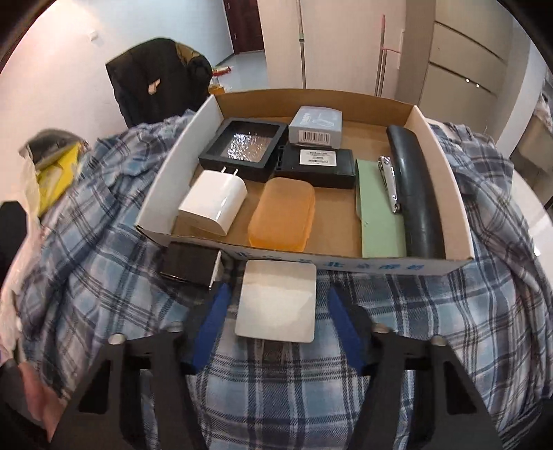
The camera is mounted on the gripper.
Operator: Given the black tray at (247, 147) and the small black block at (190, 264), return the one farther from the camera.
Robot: the black tray
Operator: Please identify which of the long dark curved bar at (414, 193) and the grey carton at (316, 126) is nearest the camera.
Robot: the long dark curved bar
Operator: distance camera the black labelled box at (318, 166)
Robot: 16.6 centimetres
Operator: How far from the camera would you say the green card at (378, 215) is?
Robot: 15.0 centimetres
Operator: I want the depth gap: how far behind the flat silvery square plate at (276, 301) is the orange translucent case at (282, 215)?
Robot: 2.8 centimetres
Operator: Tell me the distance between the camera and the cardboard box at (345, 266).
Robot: 12.6 centimetres
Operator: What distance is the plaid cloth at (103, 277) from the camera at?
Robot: 13.6 centimetres
